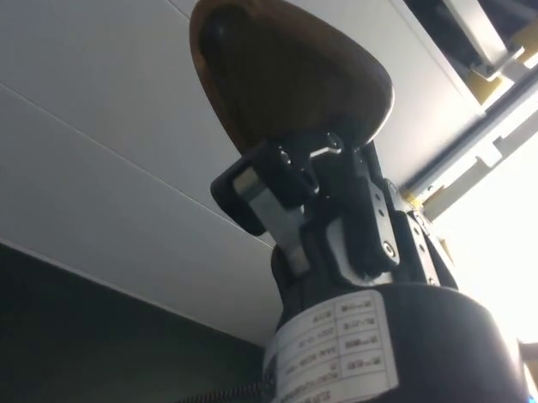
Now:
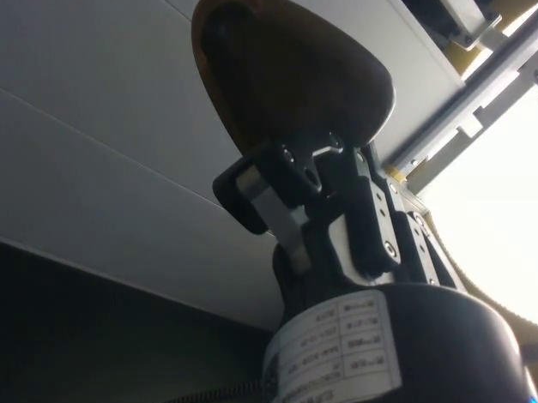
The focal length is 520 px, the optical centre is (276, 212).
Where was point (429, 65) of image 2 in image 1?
[449, 93]
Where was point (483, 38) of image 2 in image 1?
[505, 69]
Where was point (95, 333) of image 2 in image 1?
[104, 345]
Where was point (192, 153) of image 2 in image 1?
[209, 169]
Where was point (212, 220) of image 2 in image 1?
[226, 237]
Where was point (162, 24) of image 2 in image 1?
[187, 42]
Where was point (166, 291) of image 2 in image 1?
[177, 307]
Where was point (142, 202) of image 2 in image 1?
[158, 216]
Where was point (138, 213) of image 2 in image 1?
[153, 227]
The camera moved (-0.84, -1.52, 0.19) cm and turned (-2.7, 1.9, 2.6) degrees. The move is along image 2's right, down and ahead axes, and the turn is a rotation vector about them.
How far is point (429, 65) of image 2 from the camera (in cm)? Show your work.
Match in image 1: (449, 93)
Lens distortion: small
With the camera's turn undone = (449, 93) rotated by (2.7, -1.9, -2.6) degrees = (426, 61)
Shift in y = 61 - 65 = -4 px, too small to triangulate
Depth ≈ 151.8 cm
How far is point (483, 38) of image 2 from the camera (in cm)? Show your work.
Match in image 1: (505, 69)
Lens distortion: small
With the camera's turn undone = (505, 69) rotated by (2.7, -1.9, -2.6) degrees = (481, 35)
Shift in y = 35 - 38 = -3 px, too small to triangulate
Depth ≈ 184.4 cm
